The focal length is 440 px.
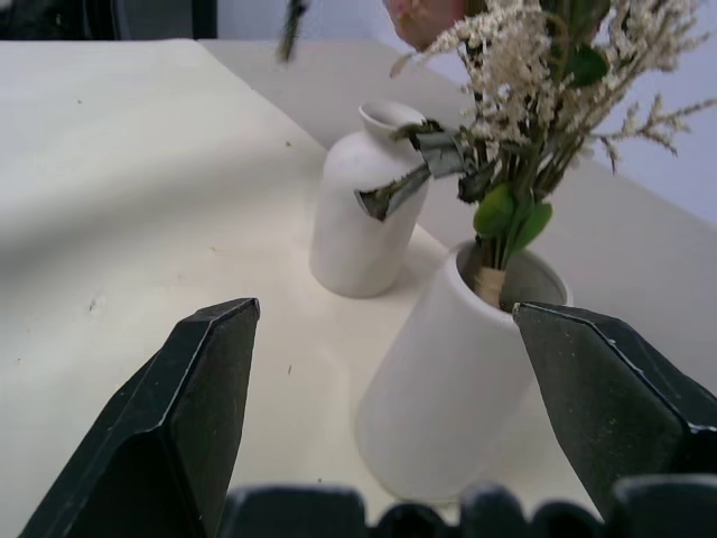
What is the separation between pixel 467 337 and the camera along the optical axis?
0.18 metres

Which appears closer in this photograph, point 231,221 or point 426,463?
point 426,463

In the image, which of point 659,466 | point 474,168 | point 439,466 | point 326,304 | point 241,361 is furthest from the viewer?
point 326,304

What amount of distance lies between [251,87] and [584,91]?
1.807ft

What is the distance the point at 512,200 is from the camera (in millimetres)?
181

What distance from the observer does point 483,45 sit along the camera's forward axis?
0.14 m

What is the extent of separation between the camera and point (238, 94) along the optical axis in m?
0.59

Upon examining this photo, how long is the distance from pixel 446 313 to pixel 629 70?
0.11 m

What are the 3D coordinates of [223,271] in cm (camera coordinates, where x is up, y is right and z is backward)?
(-0.4, -10.4, -35.2)

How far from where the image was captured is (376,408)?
0.788 ft

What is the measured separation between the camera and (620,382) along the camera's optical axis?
69 mm

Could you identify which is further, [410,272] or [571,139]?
[410,272]

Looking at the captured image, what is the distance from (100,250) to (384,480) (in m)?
0.27

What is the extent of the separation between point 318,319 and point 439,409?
0.492ft

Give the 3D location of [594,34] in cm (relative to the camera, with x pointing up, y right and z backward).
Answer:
(7.6, 7.8, -14.2)

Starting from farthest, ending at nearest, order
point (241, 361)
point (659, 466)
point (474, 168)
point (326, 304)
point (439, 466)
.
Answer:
point (326, 304) → point (439, 466) → point (474, 168) → point (241, 361) → point (659, 466)

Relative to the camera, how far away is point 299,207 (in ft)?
1.43

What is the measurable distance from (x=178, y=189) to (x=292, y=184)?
112mm

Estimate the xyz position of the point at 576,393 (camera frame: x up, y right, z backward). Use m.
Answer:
(-0.023, 0.041, -0.080)

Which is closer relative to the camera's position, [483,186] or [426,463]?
[483,186]

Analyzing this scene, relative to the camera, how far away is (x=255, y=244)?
38.4 centimetres

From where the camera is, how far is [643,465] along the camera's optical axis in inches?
2.52

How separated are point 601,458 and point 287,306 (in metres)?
0.28
